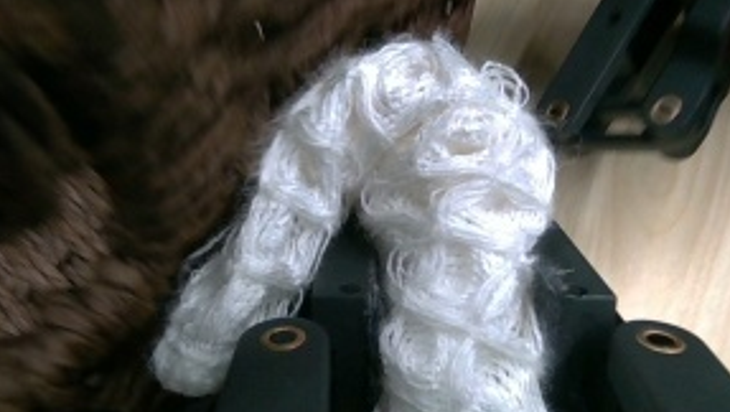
Is the distance from the camera to the surface at x=632, y=242 smaller than the distance from the camera to the white cloth at x=448, y=278?
1) No
2) Yes
1

What's the depth to the surface at x=599, y=232?
1) 0.090 metres
2) 0.051 metres
3) 0.159 metres
3

More than 0.043 metres between the camera and the surface at x=532, y=258?
1) Yes
2) No
1

Report the depth value at the surface at x=400, y=13.
1) 0.105 metres
2) 0.052 metres
1

How far from the camera would you say the surface at x=339, y=339 is?
1) 0.036 metres
2) 0.077 metres
3) 0.053 metres
2

